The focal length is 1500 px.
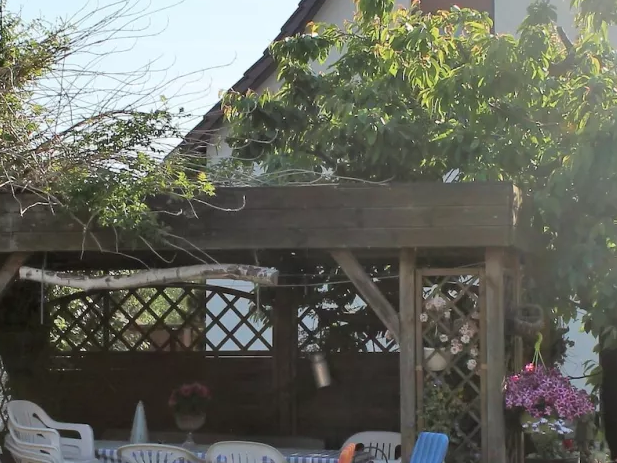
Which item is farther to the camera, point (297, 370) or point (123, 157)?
point (297, 370)

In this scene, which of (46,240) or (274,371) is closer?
(46,240)

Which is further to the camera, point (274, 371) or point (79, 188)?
point (274, 371)

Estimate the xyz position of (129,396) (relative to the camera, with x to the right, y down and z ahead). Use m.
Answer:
(-1.35, 1.24, 11.45)

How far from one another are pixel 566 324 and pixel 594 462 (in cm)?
96

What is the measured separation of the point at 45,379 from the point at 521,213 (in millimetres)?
4485

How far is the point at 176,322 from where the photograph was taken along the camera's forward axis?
1144 centimetres

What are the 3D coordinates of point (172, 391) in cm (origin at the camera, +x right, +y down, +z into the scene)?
(-99, 116, 1102)

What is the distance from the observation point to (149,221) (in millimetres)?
7945

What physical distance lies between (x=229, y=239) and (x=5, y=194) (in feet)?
4.14

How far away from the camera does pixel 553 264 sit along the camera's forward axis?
29.3ft

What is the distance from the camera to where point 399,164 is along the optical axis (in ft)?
30.7

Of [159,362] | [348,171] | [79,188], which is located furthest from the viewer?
[159,362]

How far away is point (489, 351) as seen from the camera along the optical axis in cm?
795

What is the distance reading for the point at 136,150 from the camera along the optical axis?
8106 millimetres

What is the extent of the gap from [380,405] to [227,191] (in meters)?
3.18

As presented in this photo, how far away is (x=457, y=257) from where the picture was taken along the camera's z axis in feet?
28.4

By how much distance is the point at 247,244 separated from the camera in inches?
320

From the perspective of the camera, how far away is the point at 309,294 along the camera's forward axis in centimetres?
1090

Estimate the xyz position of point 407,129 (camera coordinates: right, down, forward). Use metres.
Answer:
(0.61, -0.63, 9.26)

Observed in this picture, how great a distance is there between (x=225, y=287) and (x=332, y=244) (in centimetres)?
276

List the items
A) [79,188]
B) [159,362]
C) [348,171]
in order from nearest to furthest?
[79,188]
[348,171]
[159,362]

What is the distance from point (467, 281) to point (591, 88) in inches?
61.1
